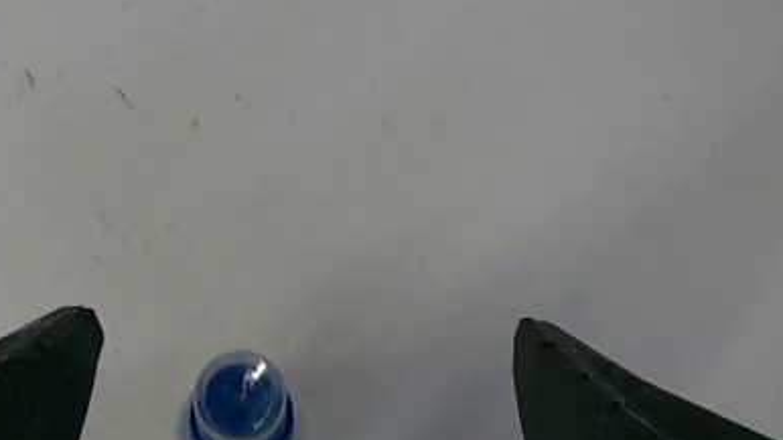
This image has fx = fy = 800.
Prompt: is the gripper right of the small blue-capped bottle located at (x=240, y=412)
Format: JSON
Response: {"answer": true}

